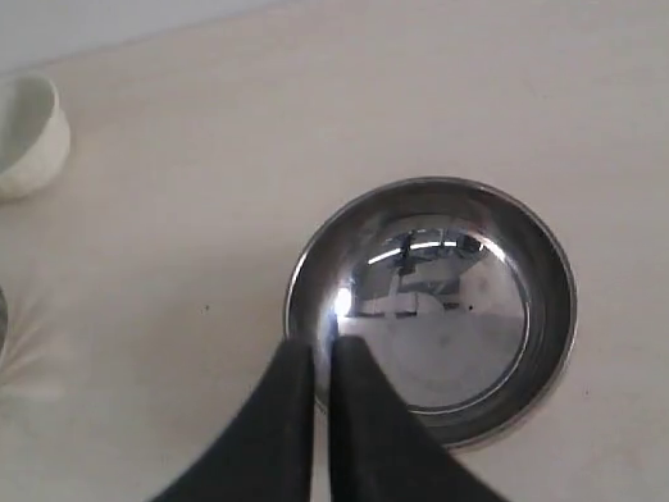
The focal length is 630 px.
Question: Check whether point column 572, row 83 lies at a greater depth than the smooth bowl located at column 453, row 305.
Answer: Yes

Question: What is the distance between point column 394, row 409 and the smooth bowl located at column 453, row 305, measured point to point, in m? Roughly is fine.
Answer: 0.26 m

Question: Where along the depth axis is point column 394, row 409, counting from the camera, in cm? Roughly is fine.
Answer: 9 cm

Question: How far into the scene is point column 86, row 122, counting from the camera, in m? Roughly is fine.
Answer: 0.60 m

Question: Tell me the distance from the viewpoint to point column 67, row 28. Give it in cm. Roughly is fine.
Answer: 60 cm

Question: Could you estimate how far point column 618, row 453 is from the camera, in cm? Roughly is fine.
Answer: 32 cm

